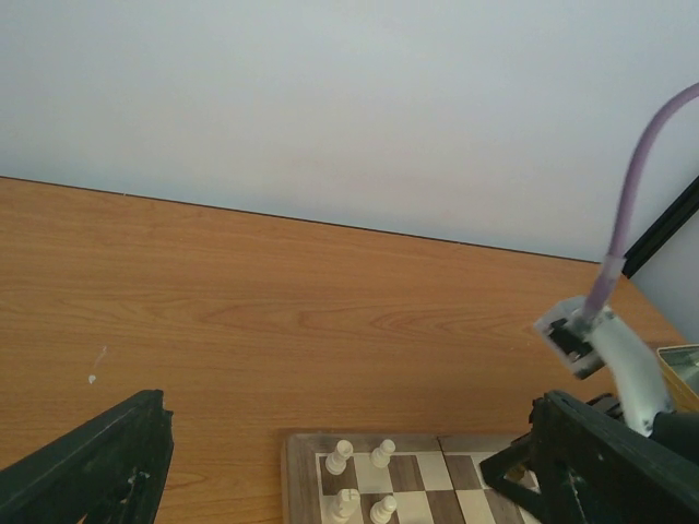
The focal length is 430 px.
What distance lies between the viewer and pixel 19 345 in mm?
371

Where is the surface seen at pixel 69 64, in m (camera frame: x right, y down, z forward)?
(-0.317, -0.228, 0.484)

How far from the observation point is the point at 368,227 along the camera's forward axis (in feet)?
2.373

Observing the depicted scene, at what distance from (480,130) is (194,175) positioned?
16.66 inches

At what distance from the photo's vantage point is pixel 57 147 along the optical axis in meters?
0.545

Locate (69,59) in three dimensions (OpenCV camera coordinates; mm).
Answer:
(-314, -232, 480)

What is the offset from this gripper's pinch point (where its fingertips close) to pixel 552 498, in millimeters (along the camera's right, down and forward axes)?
(40, 12, -10)

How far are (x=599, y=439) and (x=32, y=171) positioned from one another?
2.256 ft

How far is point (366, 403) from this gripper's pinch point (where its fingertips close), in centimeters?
35.8

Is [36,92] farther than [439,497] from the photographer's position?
Yes

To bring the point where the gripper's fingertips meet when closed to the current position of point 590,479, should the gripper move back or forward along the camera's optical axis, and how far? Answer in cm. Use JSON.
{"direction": "back", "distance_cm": 2.2}

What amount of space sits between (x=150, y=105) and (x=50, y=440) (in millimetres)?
394

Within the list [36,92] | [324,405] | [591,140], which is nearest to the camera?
[324,405]

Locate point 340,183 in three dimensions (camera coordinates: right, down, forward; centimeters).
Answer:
(-0.9, -12.2, 65.7)

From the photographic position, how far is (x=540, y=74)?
594 mm

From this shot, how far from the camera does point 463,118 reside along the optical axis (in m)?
0.619

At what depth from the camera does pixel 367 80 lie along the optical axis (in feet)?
1.832

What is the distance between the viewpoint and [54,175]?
0.568 meters

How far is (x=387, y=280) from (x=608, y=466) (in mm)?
534

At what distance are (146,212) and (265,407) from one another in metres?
0.315

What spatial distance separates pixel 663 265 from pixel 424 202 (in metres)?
0.529

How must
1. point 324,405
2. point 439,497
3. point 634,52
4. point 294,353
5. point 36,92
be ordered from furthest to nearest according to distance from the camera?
point 634,52 > point 36,92 > point 294,353 > point 324,405 > point 439,497

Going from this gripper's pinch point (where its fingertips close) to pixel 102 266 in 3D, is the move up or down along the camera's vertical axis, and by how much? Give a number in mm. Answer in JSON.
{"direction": "up", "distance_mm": 31}

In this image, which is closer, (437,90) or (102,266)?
(102,266)

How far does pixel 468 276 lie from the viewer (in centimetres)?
67.0

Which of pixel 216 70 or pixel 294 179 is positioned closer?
pixel 216 70

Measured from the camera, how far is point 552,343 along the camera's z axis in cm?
24.0
